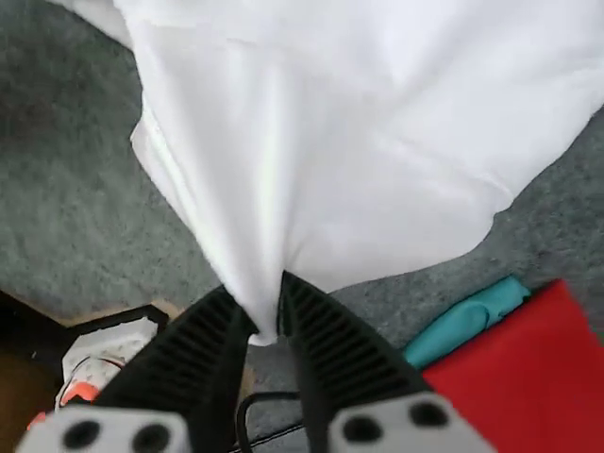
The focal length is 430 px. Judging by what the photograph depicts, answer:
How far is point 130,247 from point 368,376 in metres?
0.18

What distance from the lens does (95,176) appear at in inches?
8.70

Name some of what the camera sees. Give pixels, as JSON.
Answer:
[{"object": "white shirt", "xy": [358, 142]}]

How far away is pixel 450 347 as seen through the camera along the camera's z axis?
23.2 cm

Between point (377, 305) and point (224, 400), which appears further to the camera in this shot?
point (377, 305)

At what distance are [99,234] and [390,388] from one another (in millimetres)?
198

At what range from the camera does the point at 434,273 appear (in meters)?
0.24

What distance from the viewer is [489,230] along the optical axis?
8.72 inches

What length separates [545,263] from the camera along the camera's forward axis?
0.753 feet

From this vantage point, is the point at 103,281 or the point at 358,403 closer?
the point at 358,403

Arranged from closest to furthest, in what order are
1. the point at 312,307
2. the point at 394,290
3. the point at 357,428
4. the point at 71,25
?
the point at 357,428 → the point at 312,307 → the point at 71,25 → the point at 394,290

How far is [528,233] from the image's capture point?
0.22 meters

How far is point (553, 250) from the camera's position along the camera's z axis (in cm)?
22.6

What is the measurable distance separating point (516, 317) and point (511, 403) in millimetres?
49

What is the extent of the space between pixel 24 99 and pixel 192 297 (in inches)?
5.22

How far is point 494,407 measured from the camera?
22.9 centimetres

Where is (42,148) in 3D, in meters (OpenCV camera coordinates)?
(-0.127, -0.036, 0.215)

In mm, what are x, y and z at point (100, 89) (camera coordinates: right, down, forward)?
(-92, -62, 201)
